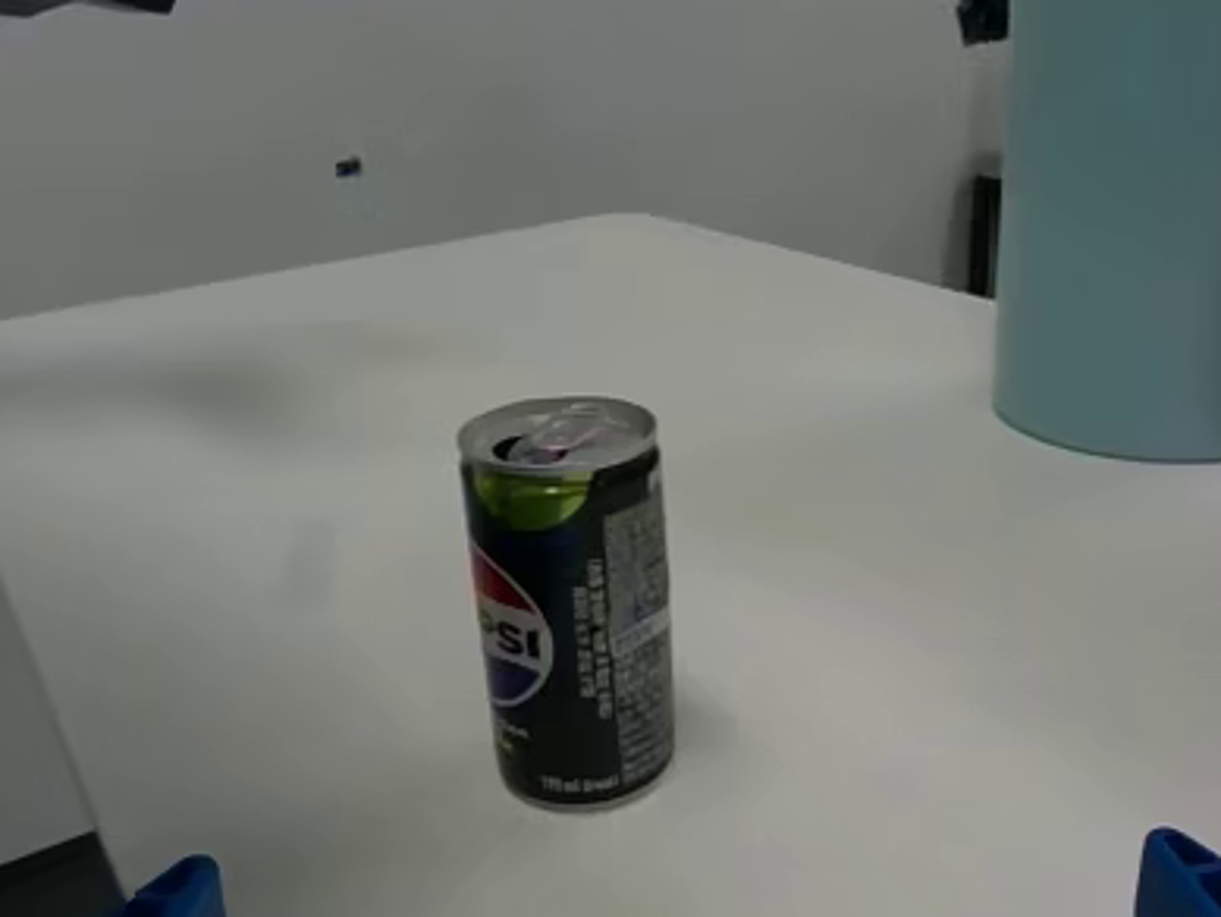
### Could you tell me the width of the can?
about 50mm

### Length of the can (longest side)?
about 111mm

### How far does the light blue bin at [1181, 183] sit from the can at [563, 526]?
about 335mm

